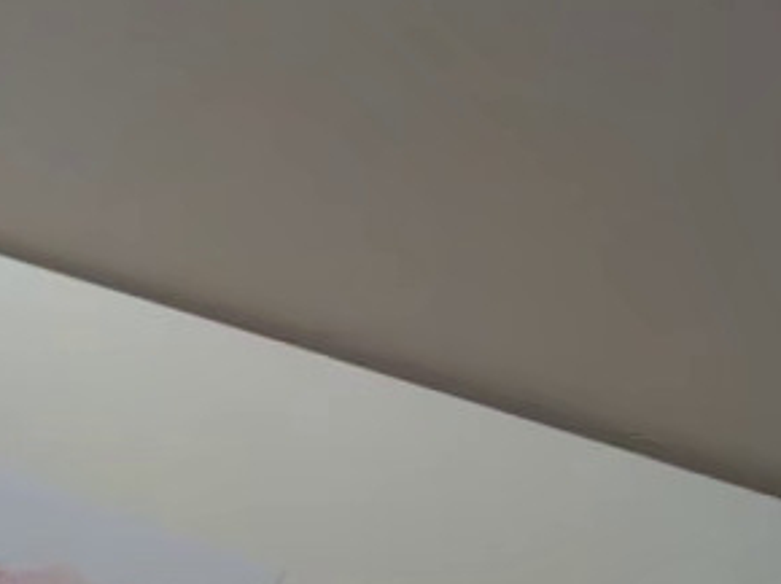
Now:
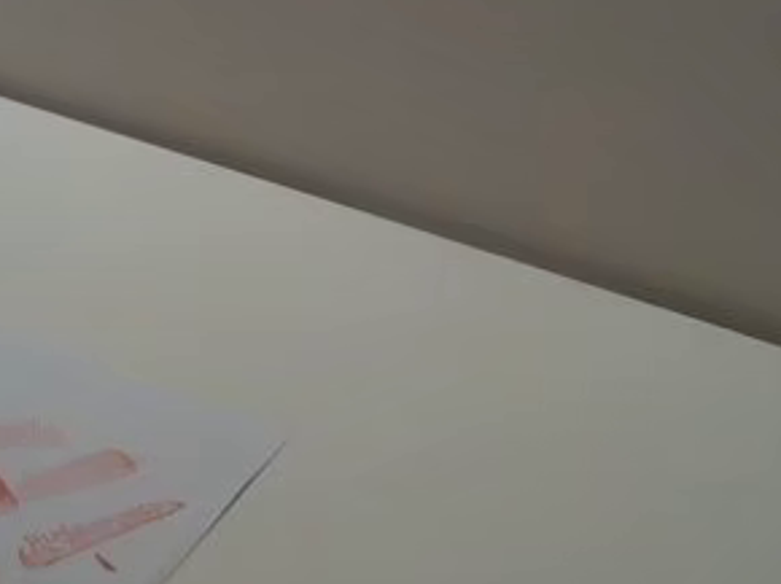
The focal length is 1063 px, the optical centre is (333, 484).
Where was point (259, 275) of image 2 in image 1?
[251, 423]
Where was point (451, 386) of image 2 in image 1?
[424, 523]
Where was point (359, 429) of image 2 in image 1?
[345, 566]
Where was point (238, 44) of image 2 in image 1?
[226, 214]
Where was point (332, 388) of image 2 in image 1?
[320, 529]
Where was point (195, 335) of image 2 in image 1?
[197, 482]
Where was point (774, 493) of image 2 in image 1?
out of view
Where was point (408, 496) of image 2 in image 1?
out of view
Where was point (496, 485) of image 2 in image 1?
out of view
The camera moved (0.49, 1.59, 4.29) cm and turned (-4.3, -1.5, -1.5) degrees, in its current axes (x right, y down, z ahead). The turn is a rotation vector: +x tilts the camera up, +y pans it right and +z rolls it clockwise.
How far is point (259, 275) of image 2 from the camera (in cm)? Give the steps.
In image 1: (251, 423)
Lens distortion: small
With the camera's turn undone = (251, 423) rotated by (4.3, 1.5, 1.5) degrees = (281, 341)
Parallax in y = 341 − 275 = 66 px
Pixels from centre = 341 − 484 = -143 px
Depth = (focal length × move down − pixels from centre × move ahead) ÷ parallax = (1063 × 1.59 − (-143) × 4.29) ÷ 66 = (1690.17 − (-613.47)) ÷ 66 = 2303.64 ÷ 66 = 34.9 cm
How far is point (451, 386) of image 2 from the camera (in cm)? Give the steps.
In image 1: (424, 523)
Lens distortion: small
With the camera's turn undone = (424, 523) rotated by (4.3, 1.5, 1.5) degrees = (452, 446)
Parallax in y = 446 − 386 = 60 px
Pixels from centre = 446 − 484 = -38 px
Depth = (focal length × move down − pixels from centre × move ahead) ÷ parallax = (1063 × 1.59 − (-38) × 4.29) ÷ 60 = (1690.17 − (-163.02)) ÷ 60 = 1853.19 ÷ 60 = 30.9 cm
